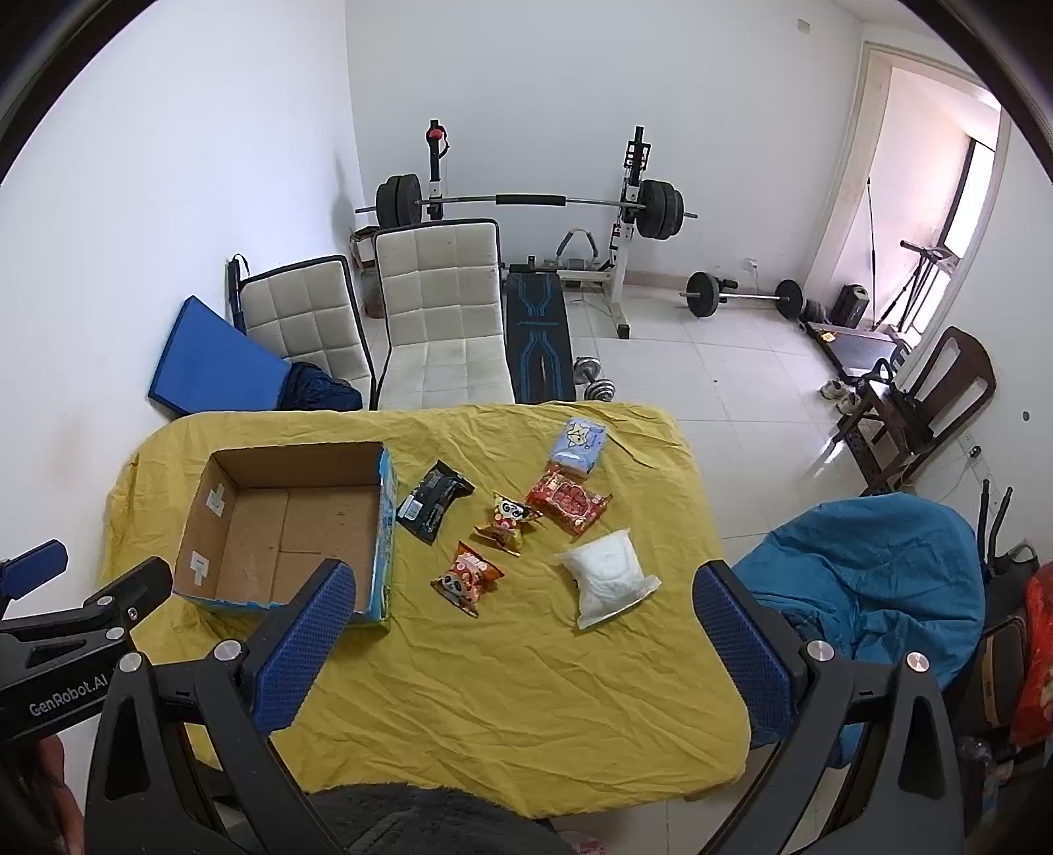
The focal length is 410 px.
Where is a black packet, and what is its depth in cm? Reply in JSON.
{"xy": [422, 509], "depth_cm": 60.3}
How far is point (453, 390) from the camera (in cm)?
118.8
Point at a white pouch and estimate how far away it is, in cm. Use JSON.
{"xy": [612, 583], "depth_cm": 49.7}
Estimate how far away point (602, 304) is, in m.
2.262
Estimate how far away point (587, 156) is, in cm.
171.1
